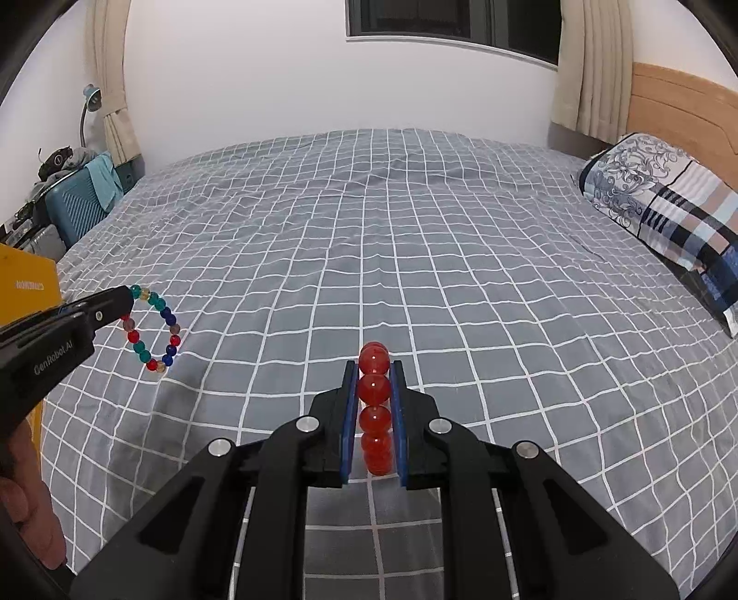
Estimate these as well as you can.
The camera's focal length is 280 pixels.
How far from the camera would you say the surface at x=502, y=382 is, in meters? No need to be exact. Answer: 0.22
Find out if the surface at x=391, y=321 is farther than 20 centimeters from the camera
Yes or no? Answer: Yes
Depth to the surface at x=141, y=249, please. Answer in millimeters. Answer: 463
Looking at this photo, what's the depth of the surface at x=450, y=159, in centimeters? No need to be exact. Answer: 70
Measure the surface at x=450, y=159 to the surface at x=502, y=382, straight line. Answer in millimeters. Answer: 665
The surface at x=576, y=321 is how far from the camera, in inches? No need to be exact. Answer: 11
